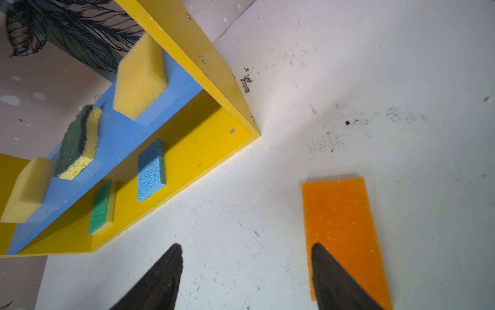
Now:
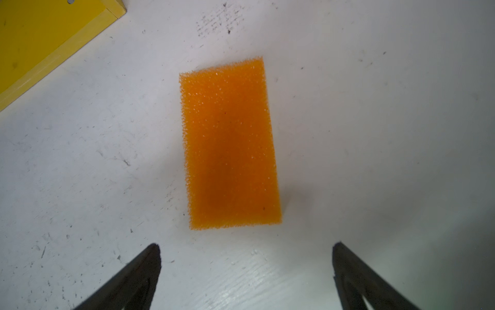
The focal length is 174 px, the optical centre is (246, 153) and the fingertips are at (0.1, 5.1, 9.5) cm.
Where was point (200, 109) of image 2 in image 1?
[317, 208]
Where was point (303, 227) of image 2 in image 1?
out of view
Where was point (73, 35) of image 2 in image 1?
[231, 150]
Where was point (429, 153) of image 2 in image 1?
out of view
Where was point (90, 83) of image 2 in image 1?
[236, 177]
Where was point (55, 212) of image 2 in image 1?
[208, 260]
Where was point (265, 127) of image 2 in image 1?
[371, 229]
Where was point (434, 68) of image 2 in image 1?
out of view
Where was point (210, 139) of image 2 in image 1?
[325, 232]
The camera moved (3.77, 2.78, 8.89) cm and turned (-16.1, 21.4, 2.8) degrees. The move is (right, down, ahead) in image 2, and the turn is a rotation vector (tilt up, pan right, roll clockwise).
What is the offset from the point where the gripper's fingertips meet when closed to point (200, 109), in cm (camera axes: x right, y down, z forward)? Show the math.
Match in image 1: (317, 208)
Lens distortion: small
With the camera's turn undone = (317, 208) rotated by (16.1, -21.4, -2.8) degrees = (248, 153)
Disparity in x = 248 - 200 = 48 px
Pixels from centre = 248 - 246 = 2 px
Depth = (focal length * move right - pixels from centre * move ahead) / disparity = (174 * 3.77 - 2 * 8.89) / 48 = (655.98 - 17.78) / 48 = 638.2 / 48 = 13.3 cm
Right of the camera ≈ -3.5 cm
Down from the camera ≈ -3.1 cm
Offset = (right, down, depth) - fingertips = (-3.5, -3.1, 13.3) - (0.1, 5.1, 9.5) = (-3.6, -8.2, 3.8) cm
Between the fingers? no
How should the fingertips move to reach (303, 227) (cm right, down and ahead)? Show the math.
Match in image 1: out of view, so can't triangulate
Depth ≈ 13.4 cm
Right of the camera ≈ 4.4 cm
Down from the camera ≈ 5.4 cm
Offset = (right, down, depth) - fingertips = (4.4, 5.4, 13.4) - (0.1, 5.1, 9.5) = (4.3, 0.3, 3.9) cm
Between the fingers? no
